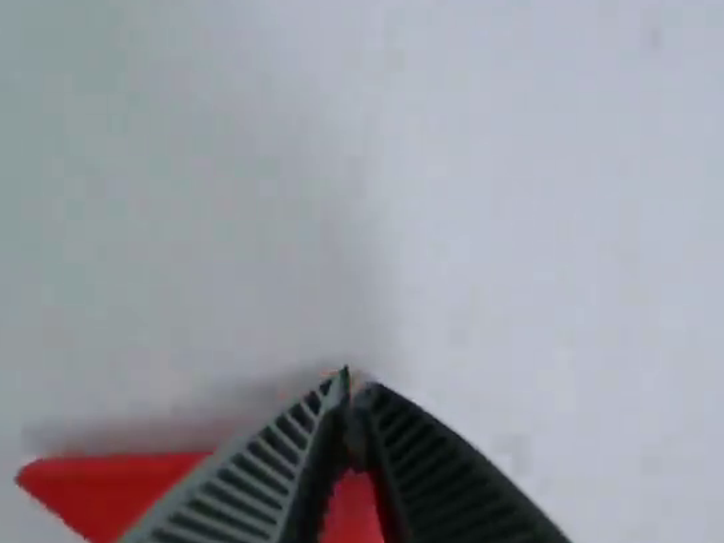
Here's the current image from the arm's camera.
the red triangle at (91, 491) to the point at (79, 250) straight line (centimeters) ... 4.5
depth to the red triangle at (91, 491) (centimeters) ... 11.4
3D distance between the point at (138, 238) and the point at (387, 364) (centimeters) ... 5.2
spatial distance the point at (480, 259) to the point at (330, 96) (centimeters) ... 4.0
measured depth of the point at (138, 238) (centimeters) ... 11.2
